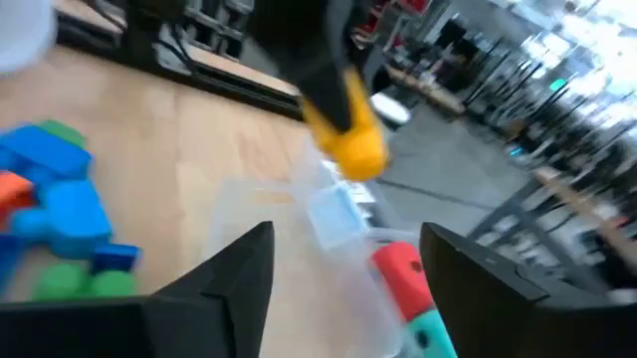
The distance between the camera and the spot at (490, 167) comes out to 454.1 cm.
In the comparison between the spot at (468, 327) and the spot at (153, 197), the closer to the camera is the spot at (468, 327).
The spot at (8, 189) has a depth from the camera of 24.5 cm.
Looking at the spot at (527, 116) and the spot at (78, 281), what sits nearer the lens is the spot at (78, 281).
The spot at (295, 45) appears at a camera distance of 17.6 cm.
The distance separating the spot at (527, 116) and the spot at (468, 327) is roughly 586.7 cm.
